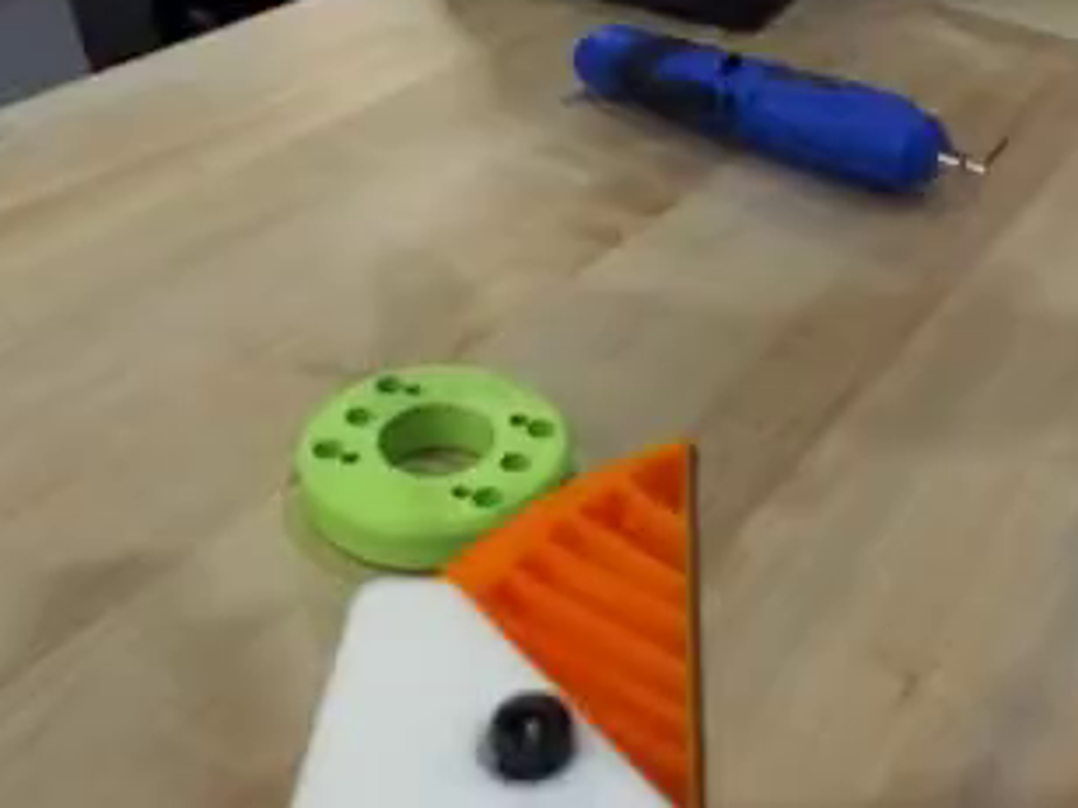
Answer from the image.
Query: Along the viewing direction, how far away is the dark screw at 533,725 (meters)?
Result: 0.129
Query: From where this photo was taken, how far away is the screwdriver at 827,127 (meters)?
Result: 0.612
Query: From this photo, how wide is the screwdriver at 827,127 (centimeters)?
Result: 4.2
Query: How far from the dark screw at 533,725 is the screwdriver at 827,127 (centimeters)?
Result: 52.2
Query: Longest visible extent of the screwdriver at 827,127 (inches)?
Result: 8.9
